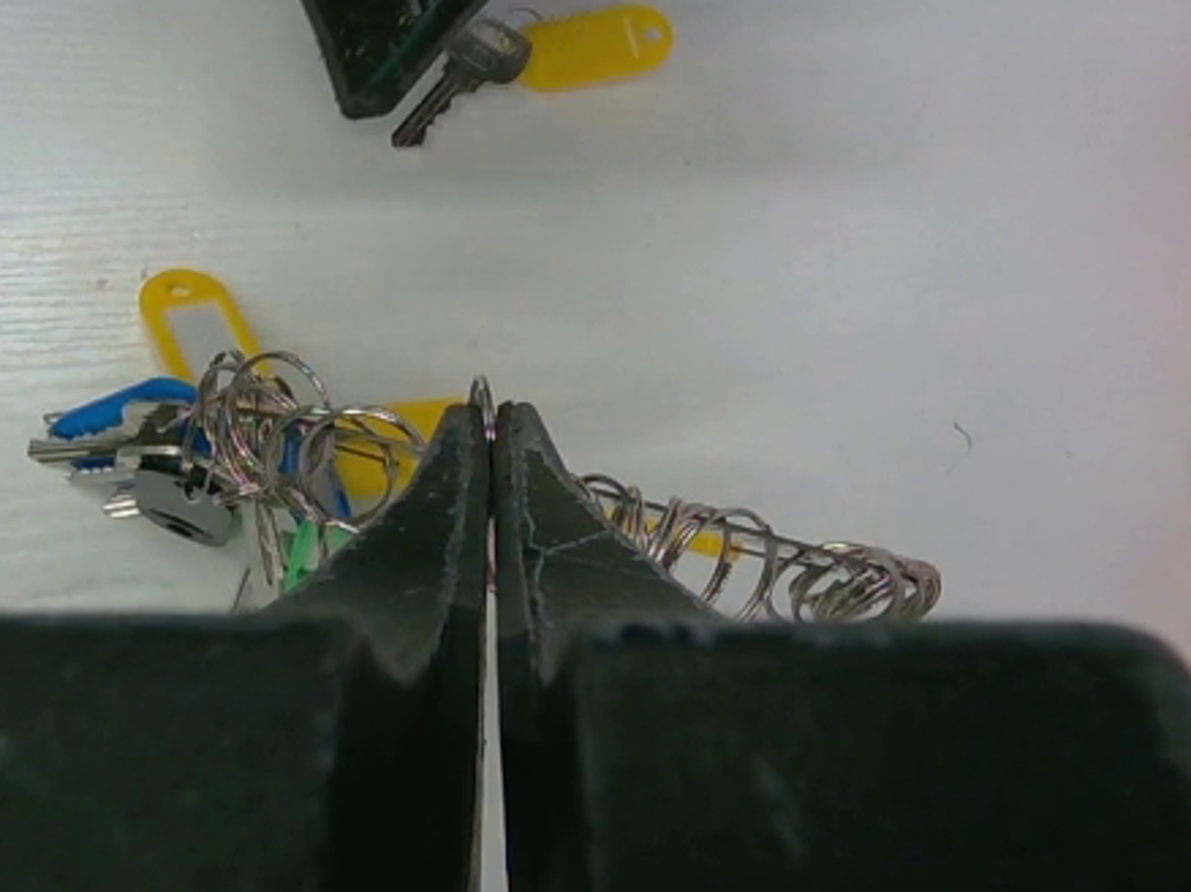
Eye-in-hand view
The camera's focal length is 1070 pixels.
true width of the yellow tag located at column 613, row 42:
2.3 centimetres
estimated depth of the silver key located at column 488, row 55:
30.6 centimetres
